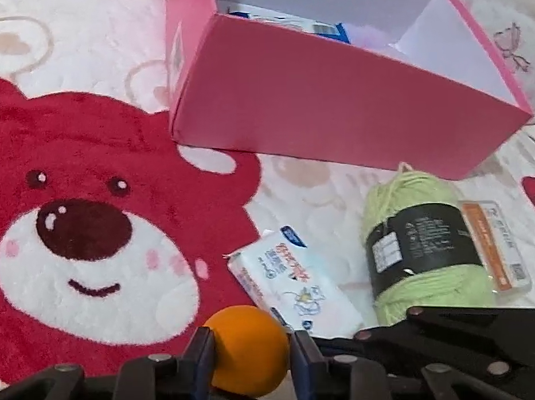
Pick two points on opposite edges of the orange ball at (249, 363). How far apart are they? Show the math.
Real size ≈ 3.6 cm
Edges: (242, 305), (254, 396)
Size in the image = √((254 − 242)² + (396 − 305)²) = 92 px
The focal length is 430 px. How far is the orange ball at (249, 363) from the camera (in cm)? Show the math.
Distance from the camera = focal length × real size / size in the image = 430 × 3.6 / 92 = 16.8 cm
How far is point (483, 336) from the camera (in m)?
0.15
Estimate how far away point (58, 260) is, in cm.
21.4
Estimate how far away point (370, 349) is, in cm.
16.6
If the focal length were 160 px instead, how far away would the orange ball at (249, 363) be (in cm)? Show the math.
Distance from the camera = focal length × real size / size in the image = 160 × 3.6 / 92 = 6.3 cm
